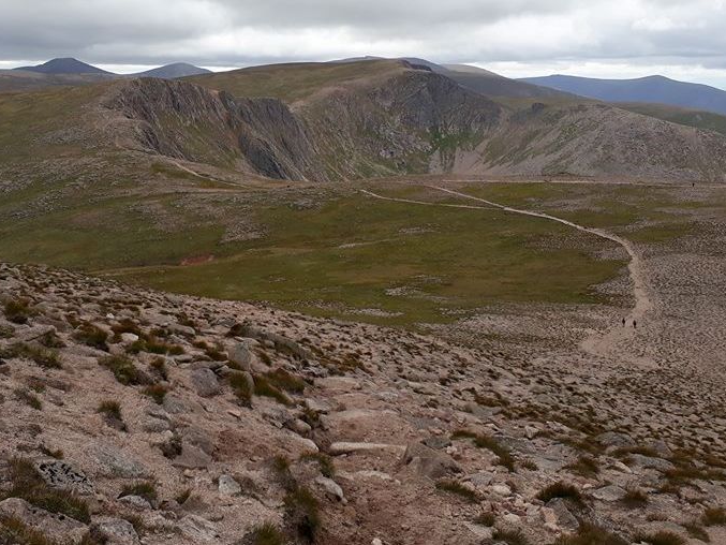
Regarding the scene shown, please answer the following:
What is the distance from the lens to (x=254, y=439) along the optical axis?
51.9 feet

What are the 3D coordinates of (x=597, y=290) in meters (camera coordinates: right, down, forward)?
(25.12, 1.93, 66.04)

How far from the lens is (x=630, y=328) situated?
5383 cm

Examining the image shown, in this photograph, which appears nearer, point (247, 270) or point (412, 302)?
point (412, 302)

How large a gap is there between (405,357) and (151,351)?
1744 cm

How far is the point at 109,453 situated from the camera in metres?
12.2

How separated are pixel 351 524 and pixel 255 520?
2.50 metres

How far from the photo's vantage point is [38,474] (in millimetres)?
10070

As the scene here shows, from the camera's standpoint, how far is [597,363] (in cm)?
4353

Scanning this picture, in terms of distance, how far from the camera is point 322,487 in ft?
46.2

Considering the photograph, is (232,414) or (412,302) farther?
(412,302)

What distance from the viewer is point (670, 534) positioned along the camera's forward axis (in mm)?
14500

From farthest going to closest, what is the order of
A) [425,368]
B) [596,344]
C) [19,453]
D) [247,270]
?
[247,270] > [596,344] > [425,368] > [19,453]

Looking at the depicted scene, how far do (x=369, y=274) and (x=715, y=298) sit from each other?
35796 mm

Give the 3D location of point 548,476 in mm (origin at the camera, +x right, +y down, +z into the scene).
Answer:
(5346, 5956, 17659)

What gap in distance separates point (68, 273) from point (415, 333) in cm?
2722

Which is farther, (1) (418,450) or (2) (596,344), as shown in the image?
(2) (596,344)

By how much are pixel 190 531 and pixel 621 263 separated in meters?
74.8

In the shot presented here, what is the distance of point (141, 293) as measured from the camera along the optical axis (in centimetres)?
3764

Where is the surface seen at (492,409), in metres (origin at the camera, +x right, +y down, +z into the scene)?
(5.50, 5.88, 25.81)

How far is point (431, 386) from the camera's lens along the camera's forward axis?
92.5 ft

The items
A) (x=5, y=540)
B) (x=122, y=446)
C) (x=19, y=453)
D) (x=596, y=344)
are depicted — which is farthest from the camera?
(x=596, y=344)

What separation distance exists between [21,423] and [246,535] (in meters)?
5.52
